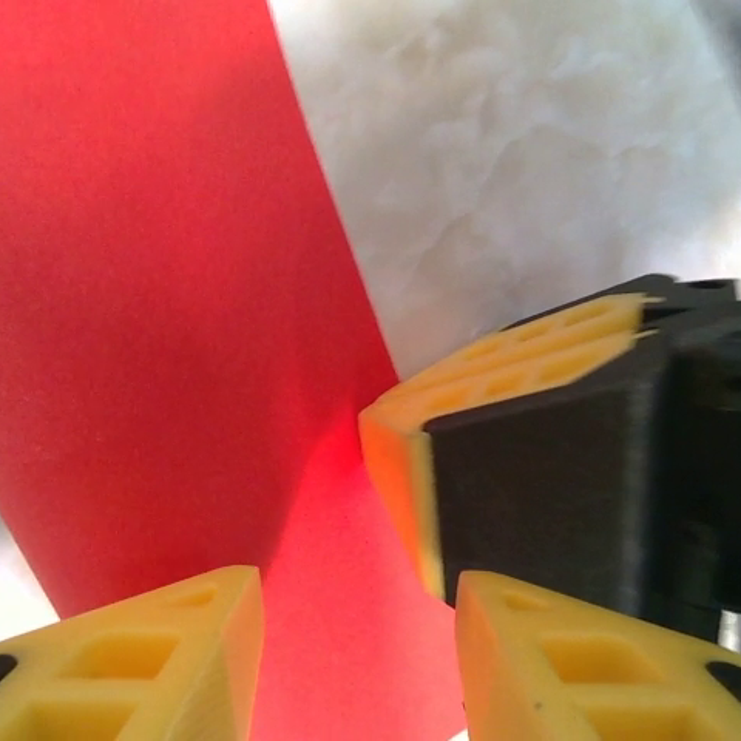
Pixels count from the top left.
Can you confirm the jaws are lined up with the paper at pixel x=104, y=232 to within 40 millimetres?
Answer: No
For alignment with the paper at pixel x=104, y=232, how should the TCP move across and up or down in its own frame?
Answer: Left by 48 millimetres, up by 46 millimetres
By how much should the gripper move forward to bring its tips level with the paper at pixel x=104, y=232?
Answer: Approx. 44 millimetres
